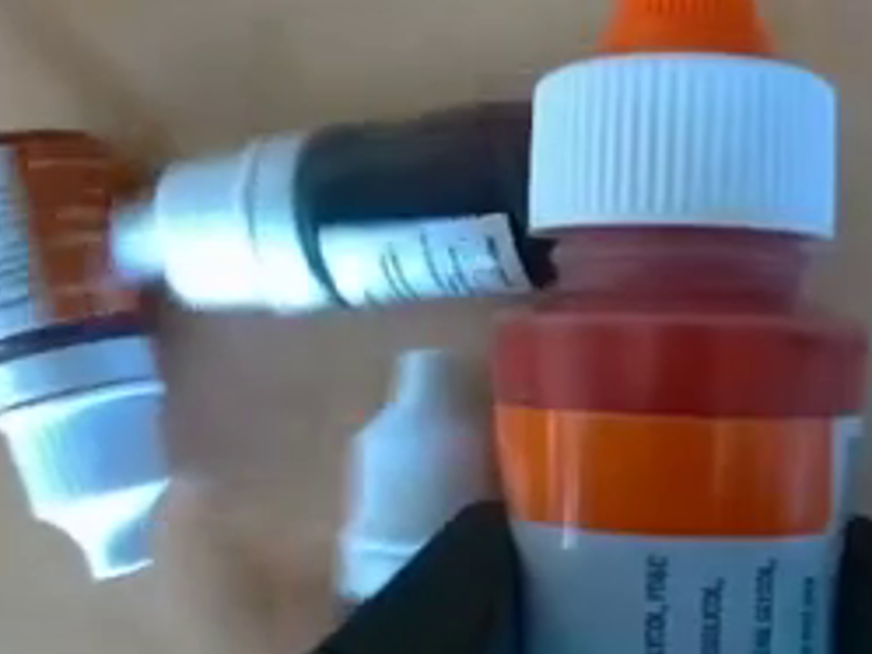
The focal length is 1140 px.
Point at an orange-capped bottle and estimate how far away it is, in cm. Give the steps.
Location: (677, 379)
Edge pixels: (498, 395), (859, 399)
Size in the image = sqrt((859 - 498)^2 + (399 - 395)^2) = 361 px
Physical size: about 2.9 cm
Depth = focal length * physical size / size in the image = 1140 * 2.9 / 361 = 9.2 cm
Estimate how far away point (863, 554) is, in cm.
9.5
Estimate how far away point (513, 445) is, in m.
0.094
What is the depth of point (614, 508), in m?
0.087
